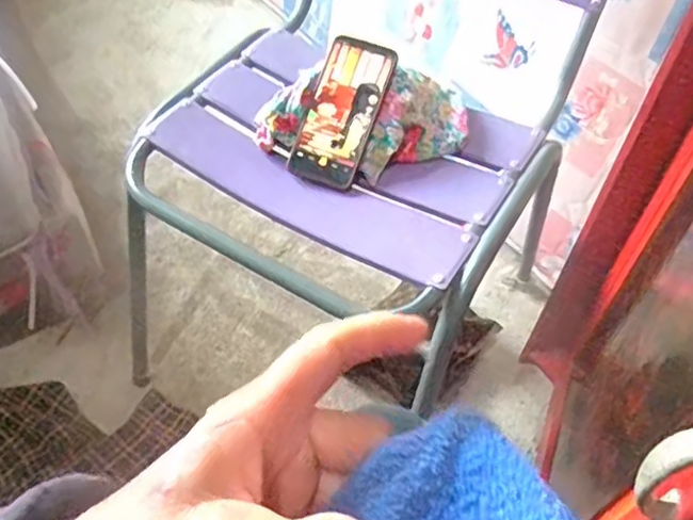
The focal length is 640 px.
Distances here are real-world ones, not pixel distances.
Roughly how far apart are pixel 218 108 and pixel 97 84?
89.2 centimetres

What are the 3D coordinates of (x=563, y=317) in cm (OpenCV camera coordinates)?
(25.0, 6.6, 73.9)

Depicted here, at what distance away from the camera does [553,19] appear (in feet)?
3.151

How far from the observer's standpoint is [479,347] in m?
1.039

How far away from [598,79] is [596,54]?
3.5cm

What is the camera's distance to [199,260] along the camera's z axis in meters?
1.148

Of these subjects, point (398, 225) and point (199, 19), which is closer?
point (398, 225)

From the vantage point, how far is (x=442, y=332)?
631 mm

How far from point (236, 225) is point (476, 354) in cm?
51.2

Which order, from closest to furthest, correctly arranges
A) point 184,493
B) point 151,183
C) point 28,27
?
point 184,493
point 151,183
point 28,27

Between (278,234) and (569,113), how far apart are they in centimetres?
55.2

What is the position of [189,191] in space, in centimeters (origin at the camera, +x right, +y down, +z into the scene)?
(-31.3, -13.7, 127.3)

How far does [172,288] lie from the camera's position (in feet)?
3.672

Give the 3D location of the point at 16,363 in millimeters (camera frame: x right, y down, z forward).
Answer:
(-531, 167, 1030)

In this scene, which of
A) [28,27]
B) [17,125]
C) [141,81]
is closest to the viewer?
[17,125]

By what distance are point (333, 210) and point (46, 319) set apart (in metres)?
0.568

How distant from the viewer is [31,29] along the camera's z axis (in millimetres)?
1600

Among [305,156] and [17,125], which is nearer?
[305,156]

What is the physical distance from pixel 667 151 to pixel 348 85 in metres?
0.333

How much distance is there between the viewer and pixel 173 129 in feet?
2.464

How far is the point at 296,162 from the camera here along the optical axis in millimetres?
706

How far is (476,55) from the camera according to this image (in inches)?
43.95

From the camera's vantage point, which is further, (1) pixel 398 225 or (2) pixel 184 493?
(1) pixel 398 225
